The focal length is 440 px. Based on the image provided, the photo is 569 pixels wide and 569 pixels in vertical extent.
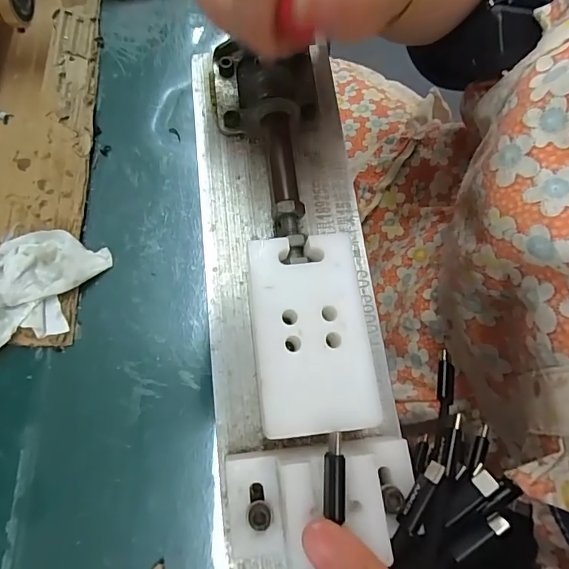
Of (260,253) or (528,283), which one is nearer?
(260,253)

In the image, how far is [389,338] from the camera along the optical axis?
1.159 ft

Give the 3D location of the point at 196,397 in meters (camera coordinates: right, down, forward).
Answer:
(-0.042, 0.052, 0.208)

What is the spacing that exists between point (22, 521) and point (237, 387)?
0.11 m

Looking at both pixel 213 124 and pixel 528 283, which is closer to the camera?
pixel 528 283

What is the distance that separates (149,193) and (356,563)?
0.18 metres

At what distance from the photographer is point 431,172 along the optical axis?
1.306ft

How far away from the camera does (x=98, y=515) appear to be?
0.629 feet

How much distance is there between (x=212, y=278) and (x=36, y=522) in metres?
0.13

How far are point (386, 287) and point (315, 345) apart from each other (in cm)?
22.2

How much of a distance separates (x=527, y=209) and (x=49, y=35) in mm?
272

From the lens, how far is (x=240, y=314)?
0.680ft

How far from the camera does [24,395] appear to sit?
20.0cm

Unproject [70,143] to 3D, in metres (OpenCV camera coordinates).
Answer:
(-0.117, -0.077, 0.223)

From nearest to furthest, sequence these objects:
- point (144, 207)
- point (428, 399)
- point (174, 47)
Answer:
point (144, 207)
point (174, 47)
point (428, 399)

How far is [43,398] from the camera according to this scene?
0.20m

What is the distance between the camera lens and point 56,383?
0.20 meters

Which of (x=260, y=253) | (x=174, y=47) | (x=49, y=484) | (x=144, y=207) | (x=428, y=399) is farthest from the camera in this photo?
(x=428, y=399)

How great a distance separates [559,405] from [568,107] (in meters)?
0.12

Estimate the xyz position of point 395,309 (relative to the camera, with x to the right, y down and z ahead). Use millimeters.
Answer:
(87, 18, 359)

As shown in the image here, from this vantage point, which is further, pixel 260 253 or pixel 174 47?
pixel 174 47

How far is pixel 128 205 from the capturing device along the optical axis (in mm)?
224

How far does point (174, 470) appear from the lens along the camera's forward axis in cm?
19.9
